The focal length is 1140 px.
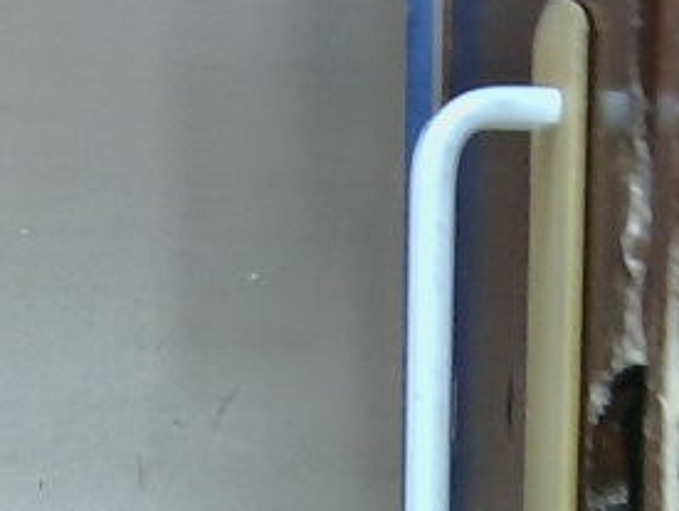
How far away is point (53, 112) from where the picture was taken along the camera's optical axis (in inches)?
15.99

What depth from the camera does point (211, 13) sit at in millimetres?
414

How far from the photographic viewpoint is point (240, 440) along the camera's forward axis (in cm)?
40.8

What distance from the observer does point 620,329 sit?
222mm

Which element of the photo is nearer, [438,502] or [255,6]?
[438,502]

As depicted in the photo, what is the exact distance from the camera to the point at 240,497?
0.408 meters

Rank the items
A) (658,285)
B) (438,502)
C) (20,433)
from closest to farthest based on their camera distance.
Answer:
(658,285), (438,502), (20,433)

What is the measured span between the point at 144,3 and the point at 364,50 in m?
0.079

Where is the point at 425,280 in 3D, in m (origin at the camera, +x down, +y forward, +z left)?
(0.005, 0.249, -0.019)

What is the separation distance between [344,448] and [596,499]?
186mm

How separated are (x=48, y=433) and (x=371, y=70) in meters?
0.173

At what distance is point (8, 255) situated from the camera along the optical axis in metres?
0.402

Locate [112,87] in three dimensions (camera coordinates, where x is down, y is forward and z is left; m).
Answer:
(-0.058, 0.409, 0.079)

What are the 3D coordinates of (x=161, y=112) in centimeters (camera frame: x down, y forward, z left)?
(-5.0, 41.0, 6.3)

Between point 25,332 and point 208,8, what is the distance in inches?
5.15

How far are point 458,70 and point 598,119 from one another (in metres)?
0.161

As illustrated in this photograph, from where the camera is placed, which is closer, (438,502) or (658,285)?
(658,285)

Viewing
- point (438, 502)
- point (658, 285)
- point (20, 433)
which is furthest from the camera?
point (20, 433)

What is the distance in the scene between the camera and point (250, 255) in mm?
412

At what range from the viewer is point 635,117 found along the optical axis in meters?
0.220

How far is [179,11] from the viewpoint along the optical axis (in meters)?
0.413

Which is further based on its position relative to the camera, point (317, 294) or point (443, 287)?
point (317, 294)
